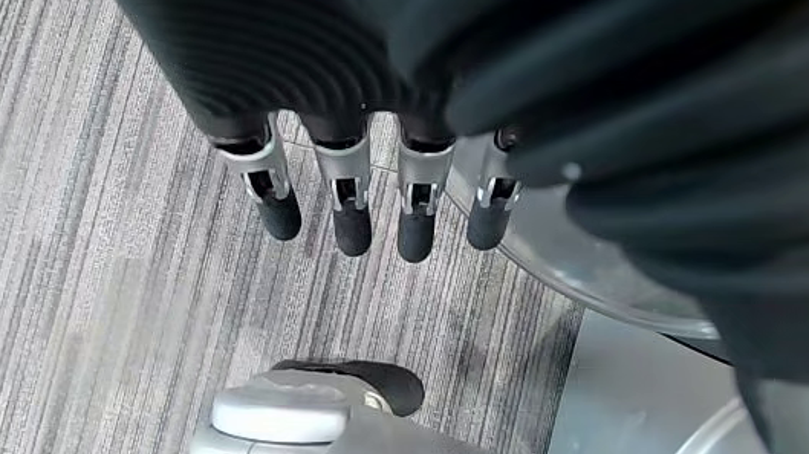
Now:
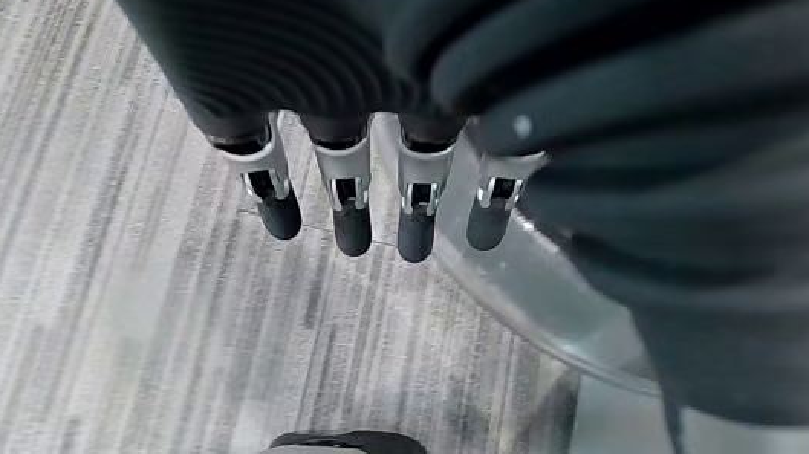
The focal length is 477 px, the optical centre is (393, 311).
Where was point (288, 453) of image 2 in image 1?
[287, 375]
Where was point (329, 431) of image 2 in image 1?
[327, 360]
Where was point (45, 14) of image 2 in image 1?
out of view
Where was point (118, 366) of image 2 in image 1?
[117, 286]
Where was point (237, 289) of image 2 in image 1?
[236, 213]
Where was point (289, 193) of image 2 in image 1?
on the gripper
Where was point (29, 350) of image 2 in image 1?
[28, 267]
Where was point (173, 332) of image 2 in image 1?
[171, 255]
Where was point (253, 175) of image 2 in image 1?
on the gripper
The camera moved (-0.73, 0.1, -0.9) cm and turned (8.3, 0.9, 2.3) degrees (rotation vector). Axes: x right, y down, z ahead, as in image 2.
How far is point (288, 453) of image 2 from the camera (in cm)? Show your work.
Same point in image 1: (287, 375)
Lens distortion: small
With the camera's turn undone = (287, 375) rotated by (-8.3, -0.9, -2.3) degrees = (280, 452)
Disparity in x = 280 - 288 = -8 px, too small to triangulate
Depth by eye ~ 35.2 cm
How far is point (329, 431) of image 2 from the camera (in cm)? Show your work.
Same point in image 1: (327, 360)
Lens distortion: small
With the camera's turn undone = (327, 360) rotated by (-8.3, -0.9, -2.3) degrees = (321, 434)
Disparity in x = 321 - 329 = -8 px, too small to triangulate
Depth by eye ~ 53.9 cm
